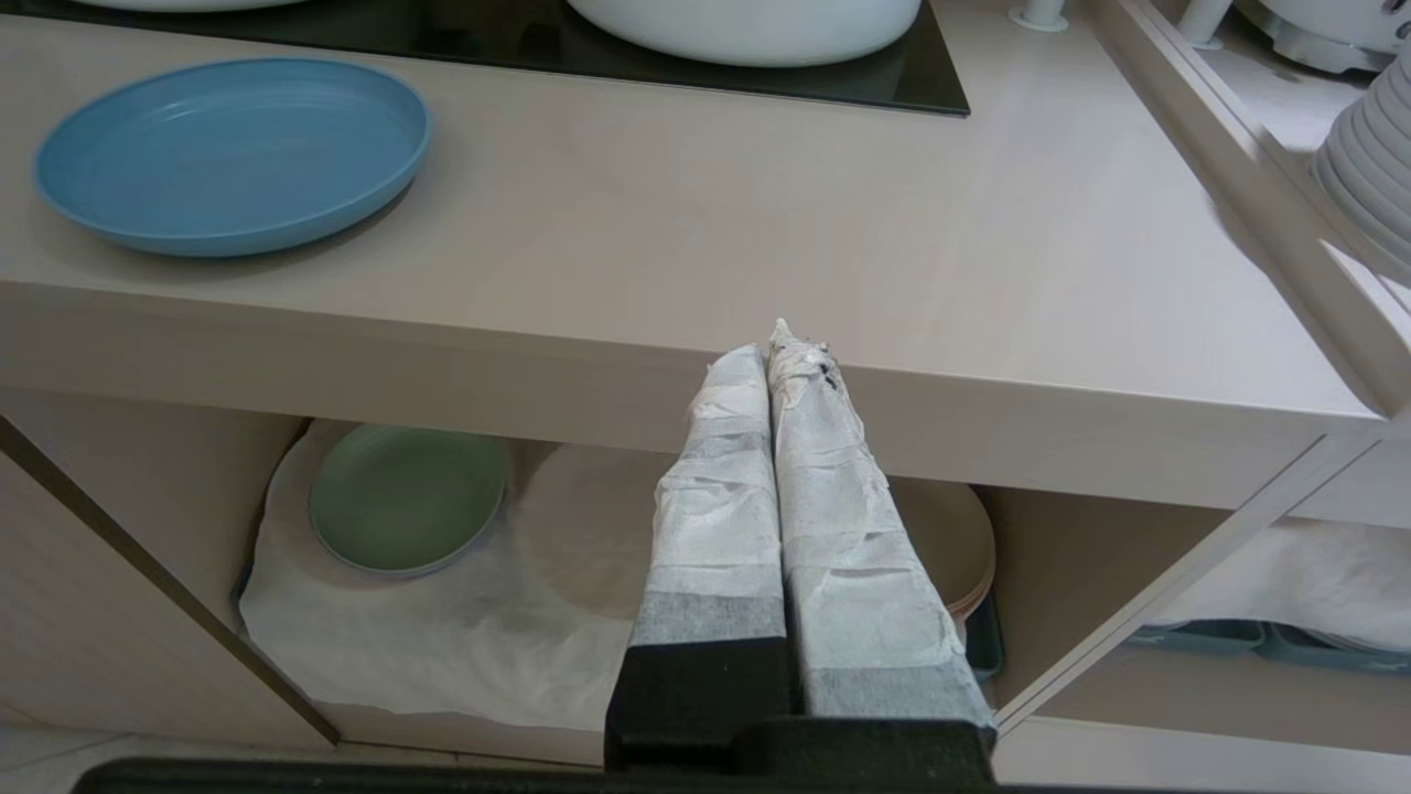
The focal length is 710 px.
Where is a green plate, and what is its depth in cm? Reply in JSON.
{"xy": [402, 497], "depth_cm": 75.4}
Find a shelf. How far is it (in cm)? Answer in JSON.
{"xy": [1102, 551], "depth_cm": 57.8}
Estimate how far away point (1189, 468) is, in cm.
38.0
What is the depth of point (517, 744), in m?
0.880
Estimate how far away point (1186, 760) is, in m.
0.782
